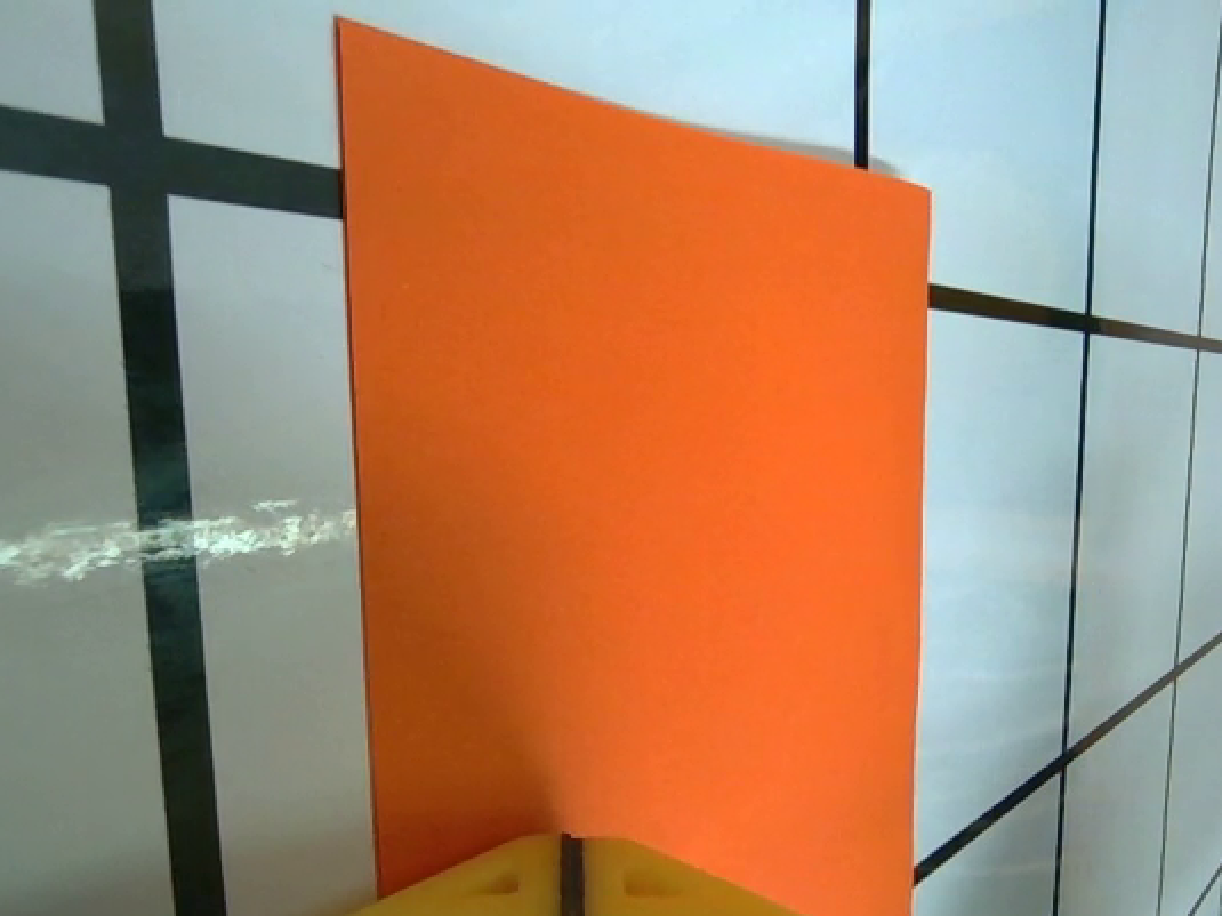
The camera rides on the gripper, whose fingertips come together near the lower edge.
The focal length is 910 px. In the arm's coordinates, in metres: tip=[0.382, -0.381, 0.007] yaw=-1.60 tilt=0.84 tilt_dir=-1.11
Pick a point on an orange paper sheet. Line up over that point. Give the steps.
Orange paper sheet: pixel (640, 332)
Where the gripper would land: (545, 870)
Offset right in the image ≈ 0.013 m
Offset up in the image ≈ 0.057 m
Image right, in the arm's axes = (cos(yaw), sin(yaw)) = (cos(-1.60), sin(-1.60)) = (-0.029, -1.000)
Image up, in the arm's axes = (-sin(yaw), cos(yaw)) = (1.000, -0.029)
Move = offset right * image right + offset up * image up = 0.013 * (-0.029, -1.000) + 0.057 * (1.000, -0.029) = (0.057, -0.015) m
Goal = tip + move = (0.382, -0.381) + (0.057, -0.015) = (0.439, -0.396) m
Length of the move = sqrt(0.057^2 + (-0.015)^2) = 0.059 m
Lined up before moving (within 0.02 m)? 0.059 >= 0.02, so no
